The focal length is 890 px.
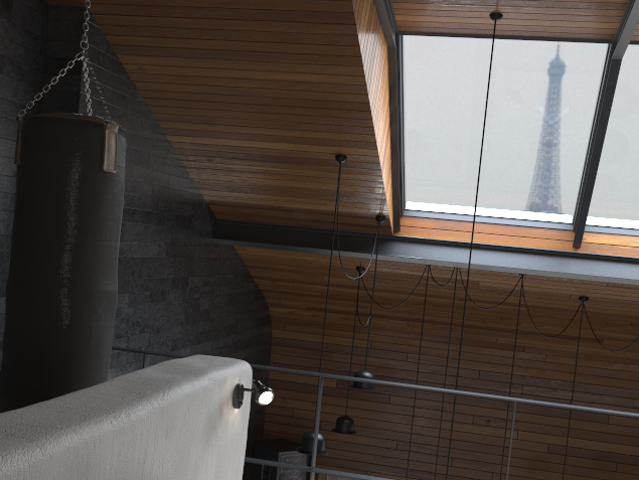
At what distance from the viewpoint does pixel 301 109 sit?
5.18 metres

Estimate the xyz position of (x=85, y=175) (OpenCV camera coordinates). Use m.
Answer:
(-0.90, -0.25, 3.41)

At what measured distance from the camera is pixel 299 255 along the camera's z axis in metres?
7.41

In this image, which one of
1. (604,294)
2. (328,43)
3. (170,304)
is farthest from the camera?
(604,294)

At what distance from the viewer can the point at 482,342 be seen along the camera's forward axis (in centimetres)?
856

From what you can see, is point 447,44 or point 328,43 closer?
point 328,43

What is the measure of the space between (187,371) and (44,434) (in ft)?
3.23

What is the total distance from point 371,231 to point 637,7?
2.71 m

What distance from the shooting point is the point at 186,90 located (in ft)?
17.0

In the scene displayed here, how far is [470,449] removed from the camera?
870 cm

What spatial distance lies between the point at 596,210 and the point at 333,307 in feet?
9.61

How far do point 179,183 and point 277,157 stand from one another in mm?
750

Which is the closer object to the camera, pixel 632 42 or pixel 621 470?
pixel 632 42

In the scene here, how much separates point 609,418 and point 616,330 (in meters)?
1.07

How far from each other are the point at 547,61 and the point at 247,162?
1997mm

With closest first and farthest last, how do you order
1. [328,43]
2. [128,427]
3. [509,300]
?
[128,427] → [328,43] → [509,300]

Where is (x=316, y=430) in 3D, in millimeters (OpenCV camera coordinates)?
(-15, 939, 4361)

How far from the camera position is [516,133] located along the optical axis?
608 cm

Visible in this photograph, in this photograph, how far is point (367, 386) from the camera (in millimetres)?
6345

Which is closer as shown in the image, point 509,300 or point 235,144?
point 235,144

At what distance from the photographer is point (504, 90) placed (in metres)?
5.83

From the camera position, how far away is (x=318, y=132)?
540 cm

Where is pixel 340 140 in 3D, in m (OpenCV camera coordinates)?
(0.13, -0.60, 5.45)
